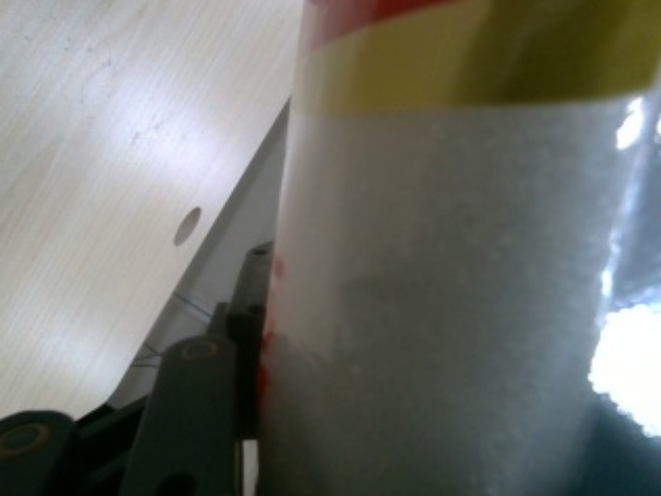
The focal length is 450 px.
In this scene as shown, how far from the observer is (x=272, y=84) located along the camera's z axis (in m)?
0.519

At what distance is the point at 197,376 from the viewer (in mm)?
70

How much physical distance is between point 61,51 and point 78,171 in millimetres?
83

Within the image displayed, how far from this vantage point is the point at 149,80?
11.31 inches

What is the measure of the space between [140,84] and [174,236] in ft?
0.793

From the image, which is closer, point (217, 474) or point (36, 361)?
point (217, 474)

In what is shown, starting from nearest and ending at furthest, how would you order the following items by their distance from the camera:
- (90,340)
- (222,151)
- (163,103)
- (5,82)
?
1. (5,82)
2. (163,103)
3. (90,340)
4. (222,151)

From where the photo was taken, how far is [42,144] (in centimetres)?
22.7

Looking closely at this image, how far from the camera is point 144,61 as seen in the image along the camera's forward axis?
0.272m

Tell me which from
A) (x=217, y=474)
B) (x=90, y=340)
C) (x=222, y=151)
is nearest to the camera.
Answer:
(x=217, y=474)

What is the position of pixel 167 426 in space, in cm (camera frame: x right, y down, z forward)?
(-2.2, 2.4, 6.0)

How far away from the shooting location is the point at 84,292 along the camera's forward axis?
366mm

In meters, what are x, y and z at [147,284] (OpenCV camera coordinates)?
(-0.206, 0.041, 0.497)

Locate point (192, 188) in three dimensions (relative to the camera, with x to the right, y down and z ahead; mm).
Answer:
(-145, -63, 471)

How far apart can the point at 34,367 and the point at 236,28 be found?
0.321m

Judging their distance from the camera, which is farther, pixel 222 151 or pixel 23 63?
pixel 222 151

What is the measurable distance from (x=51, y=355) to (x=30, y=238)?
6.18 inches

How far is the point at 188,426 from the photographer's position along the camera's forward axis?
0.199 feet

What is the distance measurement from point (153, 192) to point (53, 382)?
201 mm

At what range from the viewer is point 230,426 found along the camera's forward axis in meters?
0.062

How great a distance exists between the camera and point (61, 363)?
1.306 feet

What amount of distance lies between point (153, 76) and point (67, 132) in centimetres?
7.5

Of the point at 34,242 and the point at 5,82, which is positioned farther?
the point at 34,242
